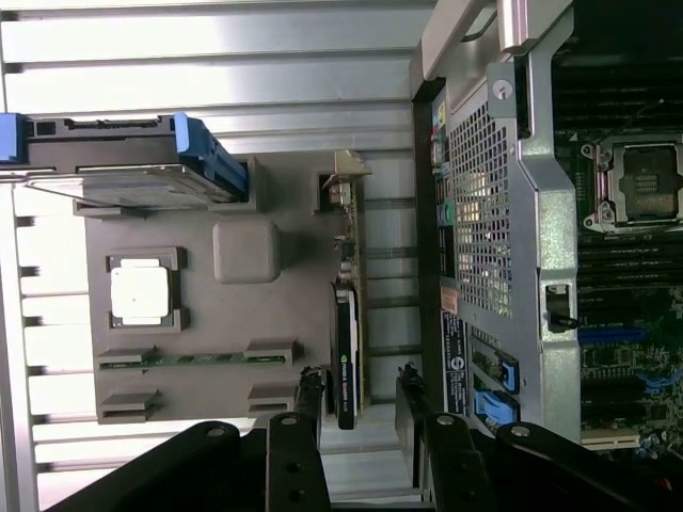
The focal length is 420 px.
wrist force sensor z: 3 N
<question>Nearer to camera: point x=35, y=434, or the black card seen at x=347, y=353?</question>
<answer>The black card seen at x=347, y=353</answer>
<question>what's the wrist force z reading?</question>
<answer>3 N</answer>
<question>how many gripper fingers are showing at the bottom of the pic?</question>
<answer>Two</answer>
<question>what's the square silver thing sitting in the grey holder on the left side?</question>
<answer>It's a CPU, seen with its metal lid facing up.</answer>
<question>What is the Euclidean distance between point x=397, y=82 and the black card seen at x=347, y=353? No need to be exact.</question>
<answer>9 inches</answer>
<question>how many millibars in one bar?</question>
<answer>There are 1000 millibars in one bar.</answer>
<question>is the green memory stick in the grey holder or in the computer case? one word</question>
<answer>Holder</answer>
